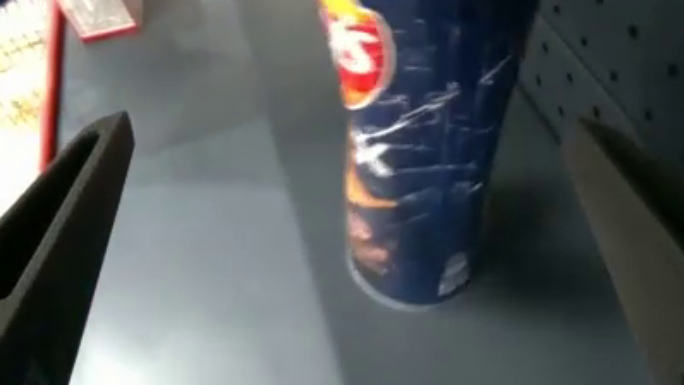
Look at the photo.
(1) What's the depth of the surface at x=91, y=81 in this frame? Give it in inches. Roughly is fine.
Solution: Close to 15 in.
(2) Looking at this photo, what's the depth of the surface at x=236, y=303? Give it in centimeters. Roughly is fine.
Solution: Depth: 27 cm.
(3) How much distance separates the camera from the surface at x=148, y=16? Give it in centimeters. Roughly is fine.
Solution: 41 cm or so.
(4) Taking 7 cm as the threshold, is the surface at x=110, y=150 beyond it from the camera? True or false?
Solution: true
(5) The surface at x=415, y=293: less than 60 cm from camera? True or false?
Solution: true
